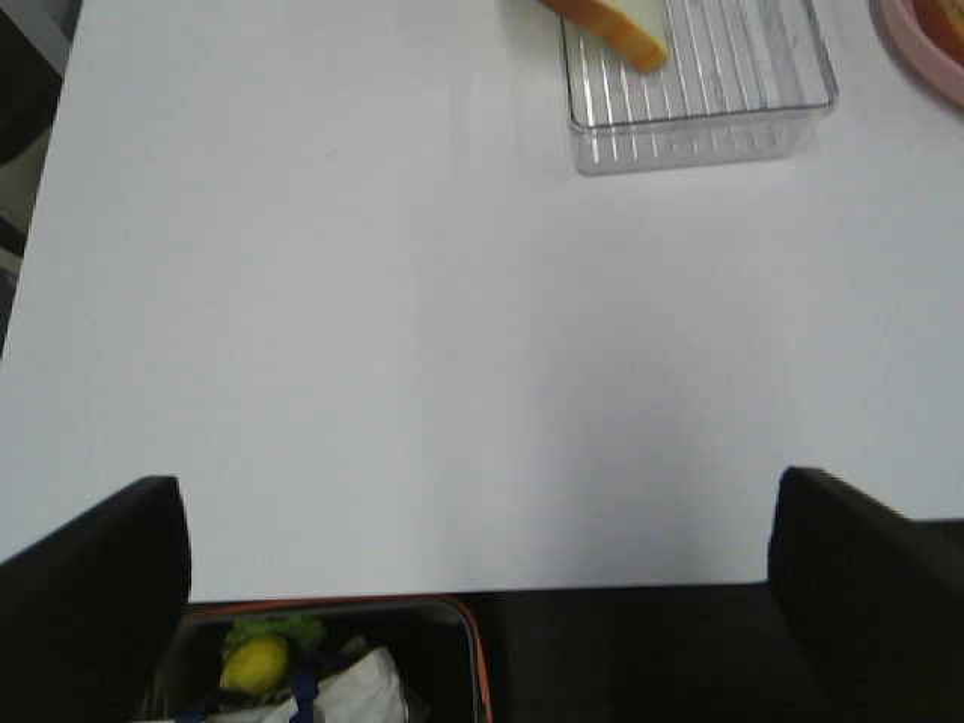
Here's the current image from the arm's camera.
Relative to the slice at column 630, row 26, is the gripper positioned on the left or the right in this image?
Left.
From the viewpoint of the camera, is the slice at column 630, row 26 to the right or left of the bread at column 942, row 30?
Left.
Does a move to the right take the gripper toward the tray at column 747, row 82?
Yes.
